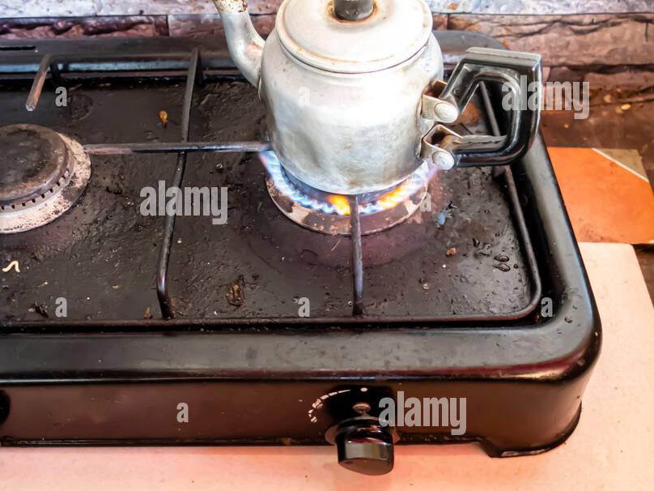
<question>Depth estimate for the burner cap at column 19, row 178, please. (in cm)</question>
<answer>75.9 centimetres</answer>
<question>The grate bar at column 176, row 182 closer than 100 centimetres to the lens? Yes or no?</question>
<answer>Yes</answer>
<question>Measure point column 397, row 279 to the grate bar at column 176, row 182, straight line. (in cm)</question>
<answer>17.5 centimetres</answer>
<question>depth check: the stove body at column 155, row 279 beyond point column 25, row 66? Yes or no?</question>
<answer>No</answer>
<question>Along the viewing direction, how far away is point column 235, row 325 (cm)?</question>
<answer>68.1 centimetres</answer>
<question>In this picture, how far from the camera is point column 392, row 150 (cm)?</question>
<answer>65.3 centimetres</answer>
